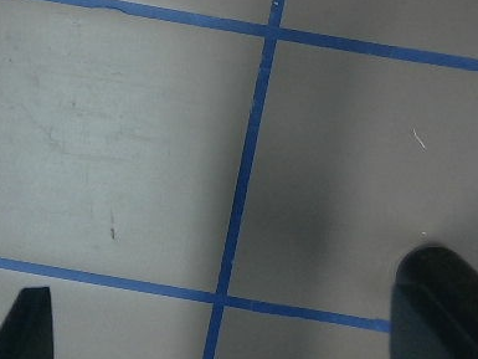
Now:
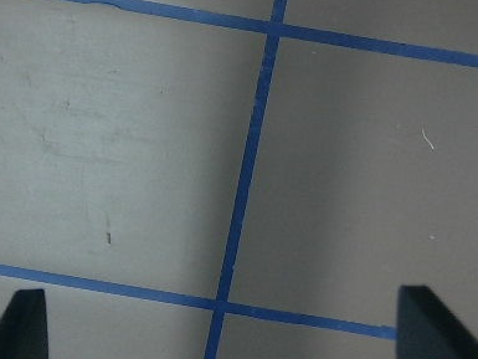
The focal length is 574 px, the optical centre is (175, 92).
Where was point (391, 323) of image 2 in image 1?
[385, 317]
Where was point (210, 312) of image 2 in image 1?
[210, 305]
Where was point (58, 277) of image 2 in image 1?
[64, 271]
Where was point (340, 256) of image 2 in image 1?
[336, 251]
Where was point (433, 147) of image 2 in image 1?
[425, 146]
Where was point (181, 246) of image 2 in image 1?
[183, 242]
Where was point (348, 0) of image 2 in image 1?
[342, 5]
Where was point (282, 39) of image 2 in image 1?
[279, 41]
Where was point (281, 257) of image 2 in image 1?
[278, 252]
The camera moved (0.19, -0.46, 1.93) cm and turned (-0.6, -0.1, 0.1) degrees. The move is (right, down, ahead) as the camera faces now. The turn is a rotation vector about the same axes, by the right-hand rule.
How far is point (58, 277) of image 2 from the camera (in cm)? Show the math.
Match in image 1: (64, 271)
Lens distortion: small
Corrected for the turn = (64, 271) rotated by (0.6, 0.1, -0.1) degrees = (66, 265)
Disparity in y = 265 - 277 = -12 px
Pixels from centre = 265 - 92 = 173 px
Depth = (focal length * move down - pixels from centre * move ahead) / disparity = (574 * (-0.46) - 173 * 1.93) / (-12) = (-264.04 - 333.89) / (-12) = -597.93 / (-12) = 49.8 cm
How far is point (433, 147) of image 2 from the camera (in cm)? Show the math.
Match in image 1: (425, 146)
Lens distortion: small
Corrected for the turn = (425, 146) rotated by (0.6, 0.1, -0.1) degrees = (426, 140)
Disparity in x = 426 - 433 = -7 px, too small to triangulate
Estimated depth ≈ 46.0 cm
